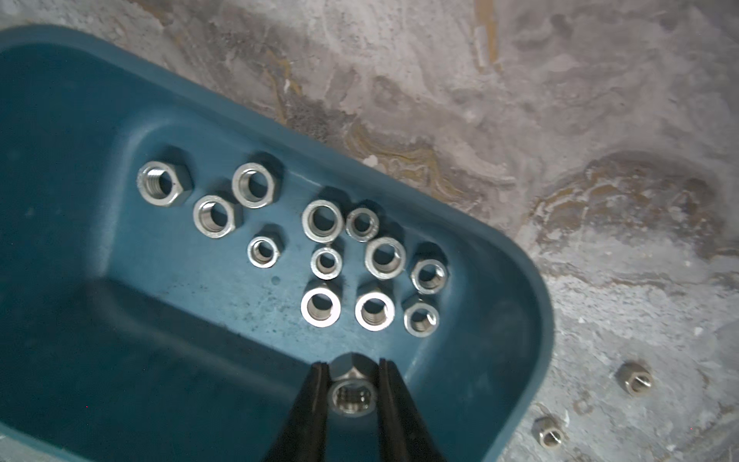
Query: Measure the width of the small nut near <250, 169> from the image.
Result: Best guess: 0.025 meters.
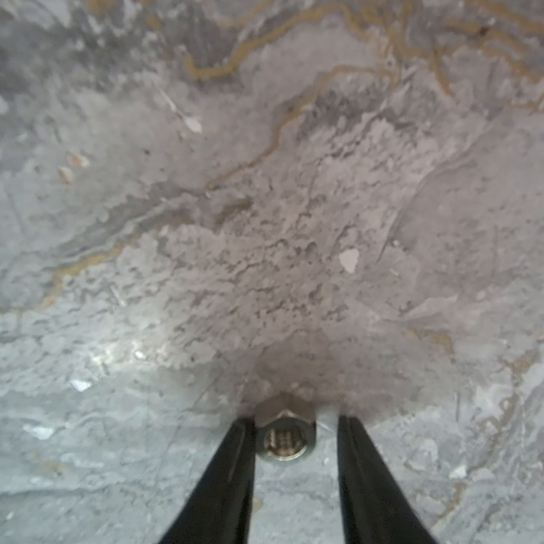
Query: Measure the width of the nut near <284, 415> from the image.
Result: Best guess: 0.017 meters.
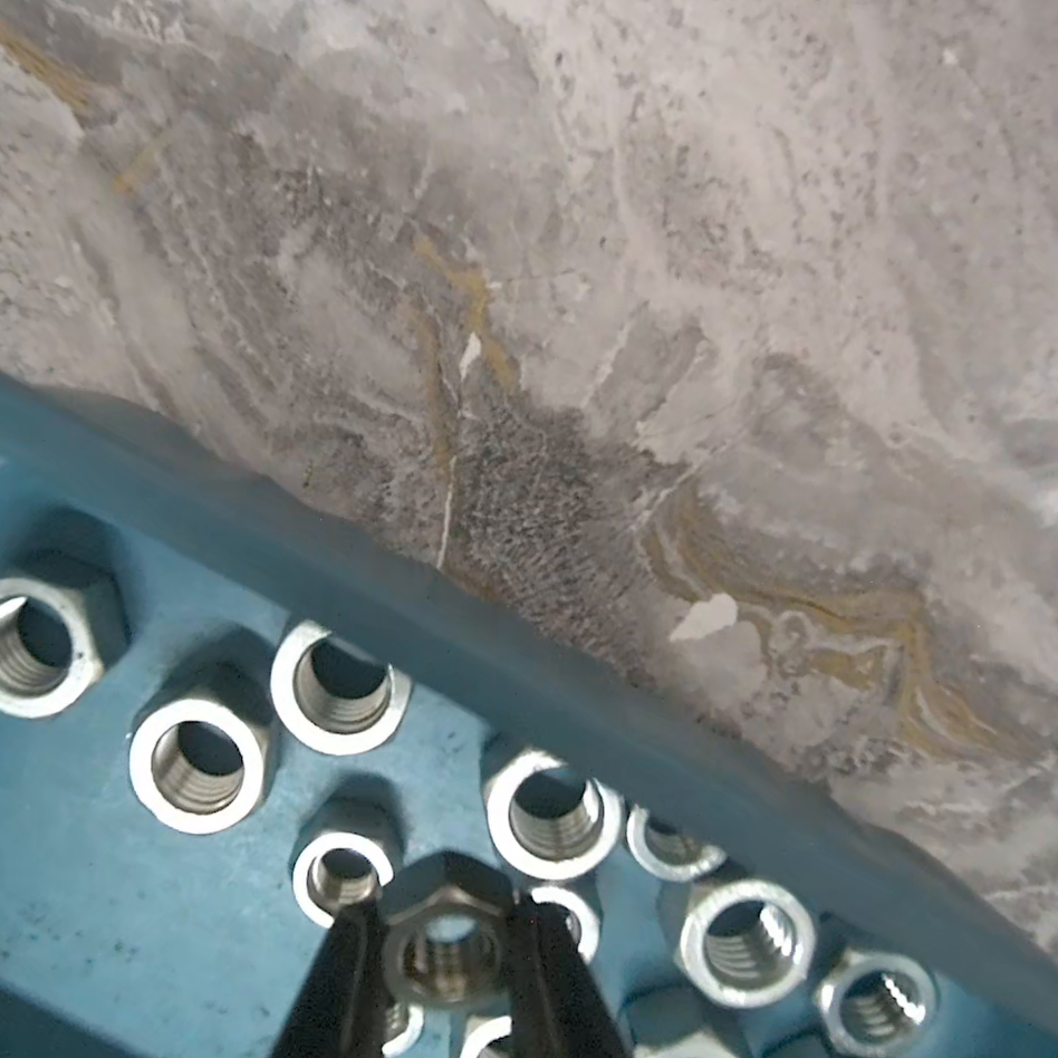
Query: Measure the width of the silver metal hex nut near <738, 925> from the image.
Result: Best guess: 0.026 meters.
